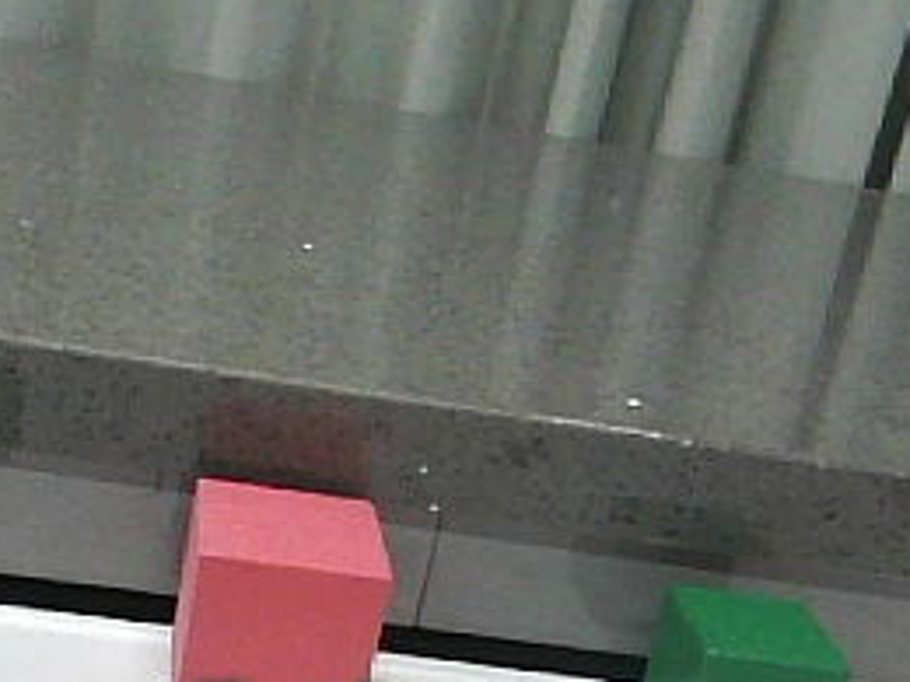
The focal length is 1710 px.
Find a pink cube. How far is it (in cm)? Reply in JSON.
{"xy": [285, 606], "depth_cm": 51.2}
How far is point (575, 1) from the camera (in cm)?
117.3
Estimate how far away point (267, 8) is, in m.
1.150
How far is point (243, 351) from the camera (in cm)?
58.6
